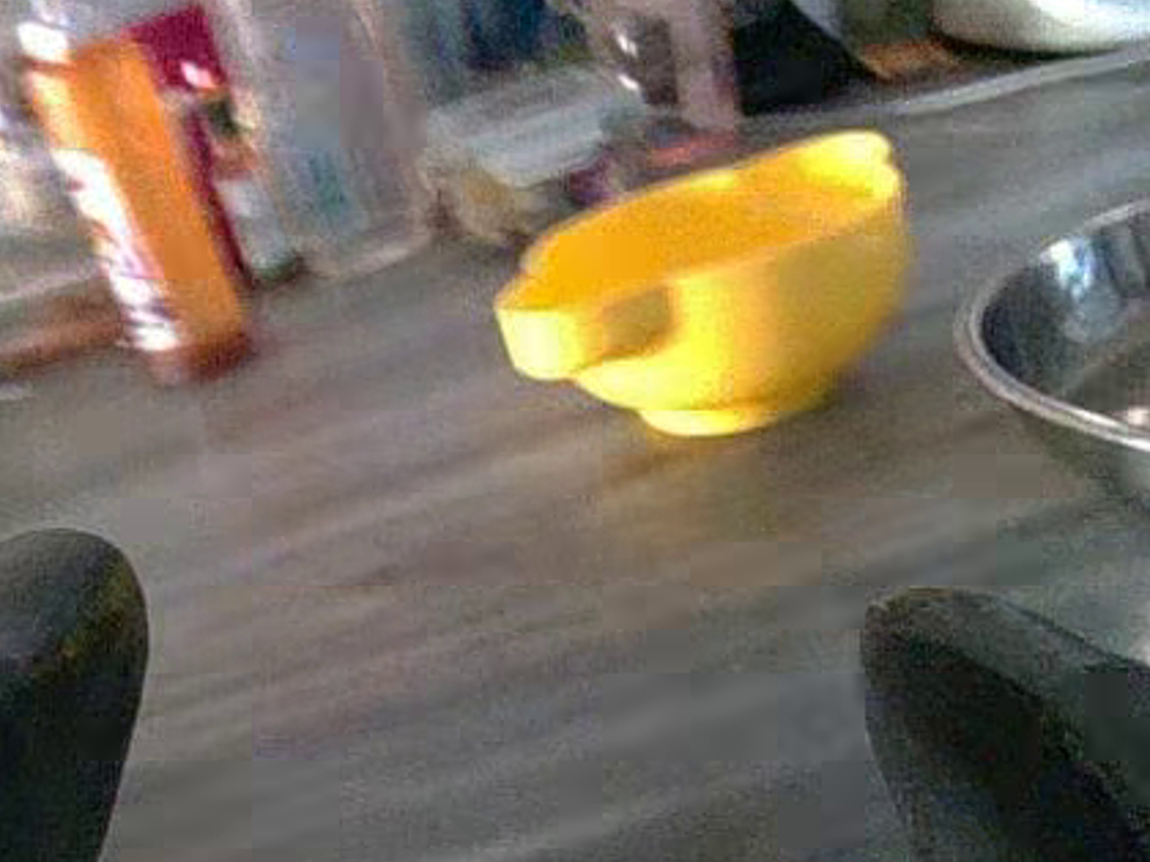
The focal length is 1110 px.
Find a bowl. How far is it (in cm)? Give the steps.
Pixel: (726, 288)
Endpoints: (510, 362), (909, 247)
Size in the image = √((909 − 510)² + (362 − 247)²) = 415 px
Actual size ≈ 10.2 cm
Distance from the camera = focal length × actual size / size in the image = 1110 × 10.2 / 415 = 27.3 cm
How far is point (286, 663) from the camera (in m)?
0.272
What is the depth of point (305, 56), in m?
0.555
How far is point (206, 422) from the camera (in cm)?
46.4
